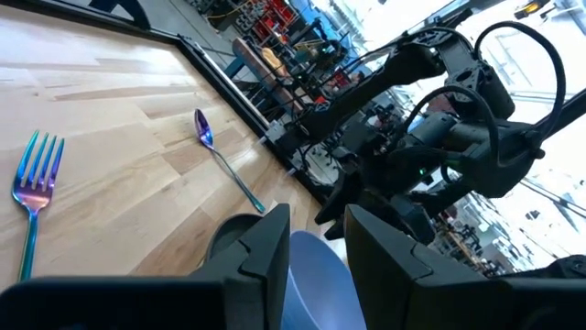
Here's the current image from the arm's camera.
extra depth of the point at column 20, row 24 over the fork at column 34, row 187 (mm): 117
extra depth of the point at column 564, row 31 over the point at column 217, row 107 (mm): 2001
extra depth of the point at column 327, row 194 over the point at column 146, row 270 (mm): 546
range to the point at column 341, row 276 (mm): 386
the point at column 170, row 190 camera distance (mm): 356
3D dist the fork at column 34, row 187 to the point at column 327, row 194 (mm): 649
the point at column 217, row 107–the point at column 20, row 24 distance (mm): 362
